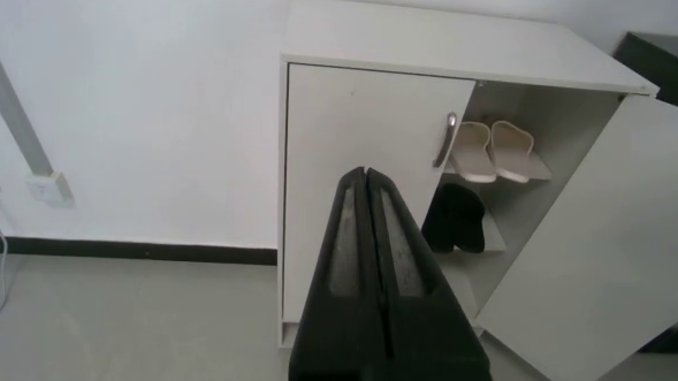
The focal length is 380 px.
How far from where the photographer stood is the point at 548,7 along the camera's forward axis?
71.8 cm

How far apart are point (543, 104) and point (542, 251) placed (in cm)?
29.1

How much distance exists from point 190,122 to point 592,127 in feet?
2.528

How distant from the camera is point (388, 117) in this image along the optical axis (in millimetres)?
524

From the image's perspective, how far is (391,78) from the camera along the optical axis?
1.602ft

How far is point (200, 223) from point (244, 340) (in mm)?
333

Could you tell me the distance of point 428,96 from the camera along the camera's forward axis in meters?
0.508

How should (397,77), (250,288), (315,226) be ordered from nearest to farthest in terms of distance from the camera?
1. (397,77)
2. (315,226)
3. (250,288)

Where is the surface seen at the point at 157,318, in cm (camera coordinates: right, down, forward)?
(-48.7, 34.2, 100.0)

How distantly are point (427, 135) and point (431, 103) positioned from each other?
0.168 ft

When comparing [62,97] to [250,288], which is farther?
[250,288]

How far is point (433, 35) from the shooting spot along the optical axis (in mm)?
577

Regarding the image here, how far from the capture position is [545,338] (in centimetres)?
82.0

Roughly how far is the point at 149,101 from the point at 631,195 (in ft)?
2.977

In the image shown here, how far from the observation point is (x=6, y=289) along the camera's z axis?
1014 mm

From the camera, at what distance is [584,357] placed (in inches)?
30.34

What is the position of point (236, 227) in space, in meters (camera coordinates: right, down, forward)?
(-0.286, 0.102, 1.052)

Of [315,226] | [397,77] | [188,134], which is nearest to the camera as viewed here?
[397,77]

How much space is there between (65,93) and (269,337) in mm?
741

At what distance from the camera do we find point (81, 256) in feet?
3.592

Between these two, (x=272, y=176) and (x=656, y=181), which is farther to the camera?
(x=272, y=176)

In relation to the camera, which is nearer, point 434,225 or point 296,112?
point 296,112

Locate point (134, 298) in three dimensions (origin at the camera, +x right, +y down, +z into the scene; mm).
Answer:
(-566, 299, 1031)
